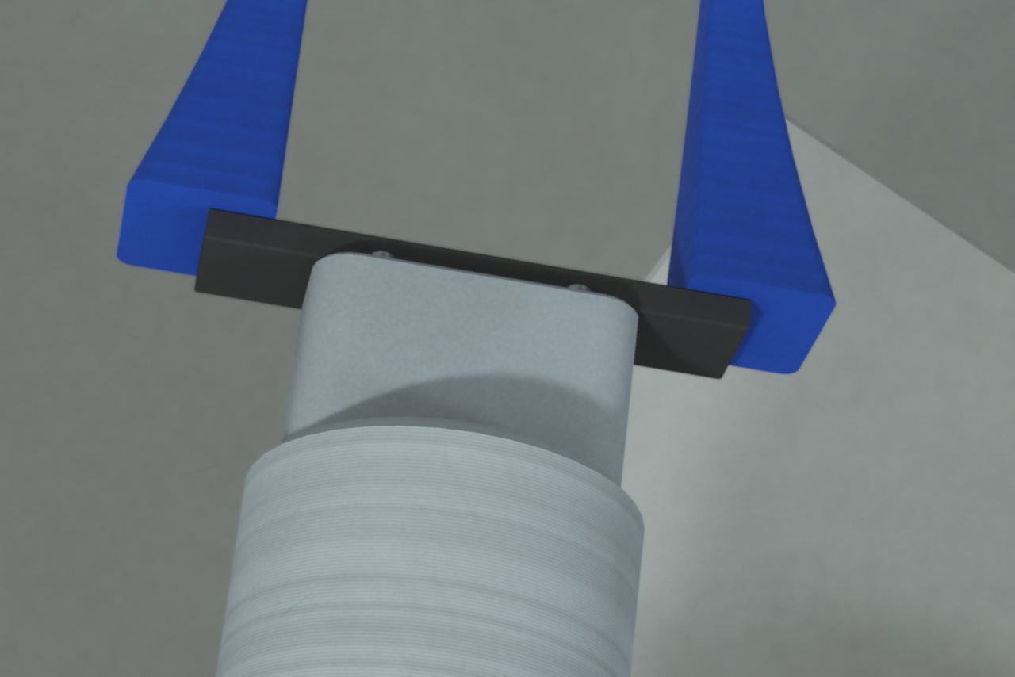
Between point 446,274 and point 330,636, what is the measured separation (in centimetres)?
7.4

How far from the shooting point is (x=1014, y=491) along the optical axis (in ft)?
3.354

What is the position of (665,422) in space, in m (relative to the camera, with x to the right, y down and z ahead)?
(0.044, 0.023, 1.032)

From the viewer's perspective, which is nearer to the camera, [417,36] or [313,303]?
[313,303]

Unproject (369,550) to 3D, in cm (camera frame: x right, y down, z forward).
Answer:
(-2.2, 3.4, 58.8)

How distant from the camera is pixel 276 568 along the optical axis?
59.7cm

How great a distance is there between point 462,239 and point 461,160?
0.044m

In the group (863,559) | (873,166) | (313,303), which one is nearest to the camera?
(313,303)

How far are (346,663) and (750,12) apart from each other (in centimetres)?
15.6

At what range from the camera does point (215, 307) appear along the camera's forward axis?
194.9 cm

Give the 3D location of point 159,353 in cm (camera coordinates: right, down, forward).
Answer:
(-18.2, 0.8, 194.3)

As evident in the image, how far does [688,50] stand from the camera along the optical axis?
1976 mm

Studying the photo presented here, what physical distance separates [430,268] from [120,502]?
131.3 cm

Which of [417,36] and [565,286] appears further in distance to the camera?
[417,36]

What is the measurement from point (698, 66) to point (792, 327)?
0.054 meters

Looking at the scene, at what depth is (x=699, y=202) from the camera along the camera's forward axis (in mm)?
645

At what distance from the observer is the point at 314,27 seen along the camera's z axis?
198.9 cm

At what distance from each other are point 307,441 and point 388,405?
18 millimetres

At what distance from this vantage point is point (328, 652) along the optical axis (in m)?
0.583

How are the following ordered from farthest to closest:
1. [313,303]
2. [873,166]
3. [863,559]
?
[873,166], [863,559], [313,303]

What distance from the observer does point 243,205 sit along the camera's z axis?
62.9 cm

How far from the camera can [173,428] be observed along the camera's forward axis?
1932 mm

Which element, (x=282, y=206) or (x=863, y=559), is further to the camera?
(x=282, y=206)
